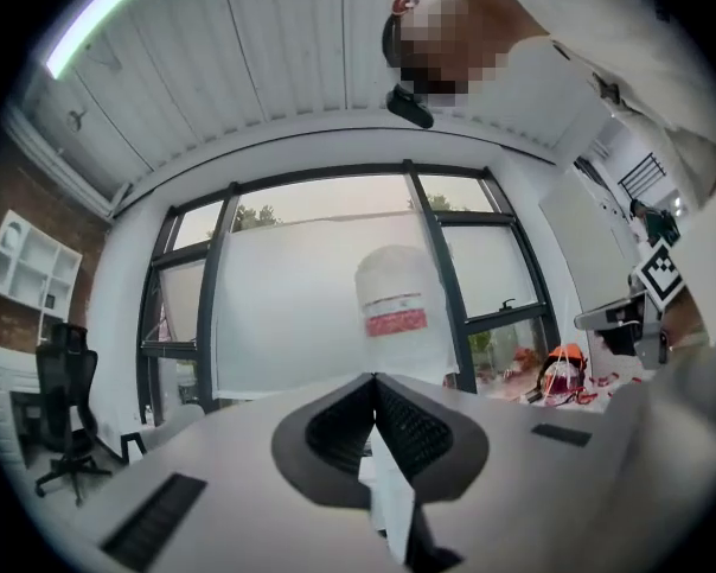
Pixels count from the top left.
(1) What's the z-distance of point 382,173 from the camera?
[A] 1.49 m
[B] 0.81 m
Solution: A
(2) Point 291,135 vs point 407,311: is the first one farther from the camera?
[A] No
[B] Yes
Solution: B
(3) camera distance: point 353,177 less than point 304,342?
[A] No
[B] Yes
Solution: A
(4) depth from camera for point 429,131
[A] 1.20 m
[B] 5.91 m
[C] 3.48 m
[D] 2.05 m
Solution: A
